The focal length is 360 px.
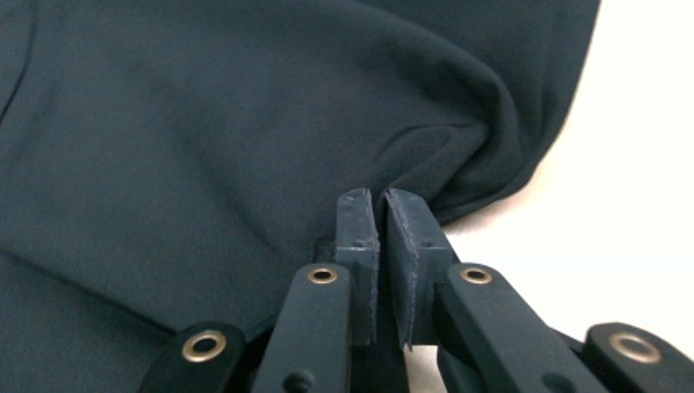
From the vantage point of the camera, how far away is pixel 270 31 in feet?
0.551

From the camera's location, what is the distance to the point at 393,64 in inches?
5.97

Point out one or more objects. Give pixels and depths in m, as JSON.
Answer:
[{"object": "black trousers", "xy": [426, 154], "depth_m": 0.131}]

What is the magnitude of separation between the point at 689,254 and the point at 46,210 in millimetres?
256

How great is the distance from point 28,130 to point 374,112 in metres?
0.167

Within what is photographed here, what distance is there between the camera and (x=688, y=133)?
5.71 inches

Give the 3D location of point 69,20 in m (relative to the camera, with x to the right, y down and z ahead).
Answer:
(-0.148, -0.094, 0.189)

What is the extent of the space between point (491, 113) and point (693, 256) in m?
0.089

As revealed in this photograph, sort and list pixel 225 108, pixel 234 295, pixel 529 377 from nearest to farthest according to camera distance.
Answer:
pixel 529 377
pixel 234 295
pixel 225 108

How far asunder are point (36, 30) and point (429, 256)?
0.238 meters

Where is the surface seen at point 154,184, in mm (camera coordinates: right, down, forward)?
(-82, -5, 152)

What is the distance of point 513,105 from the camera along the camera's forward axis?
133 mm

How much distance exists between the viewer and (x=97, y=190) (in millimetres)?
155

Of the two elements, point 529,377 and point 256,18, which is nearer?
point 529,377

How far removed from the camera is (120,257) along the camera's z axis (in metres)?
0.136

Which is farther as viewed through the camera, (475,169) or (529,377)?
(475,169)

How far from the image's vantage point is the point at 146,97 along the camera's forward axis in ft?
0.556

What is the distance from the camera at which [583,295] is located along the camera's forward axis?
0.418ft
